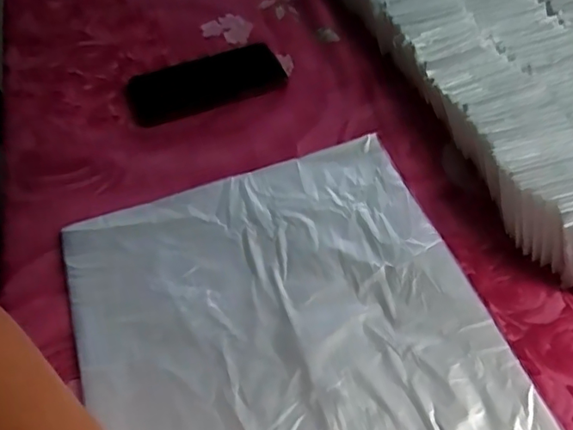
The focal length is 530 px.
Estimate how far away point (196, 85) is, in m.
0.57
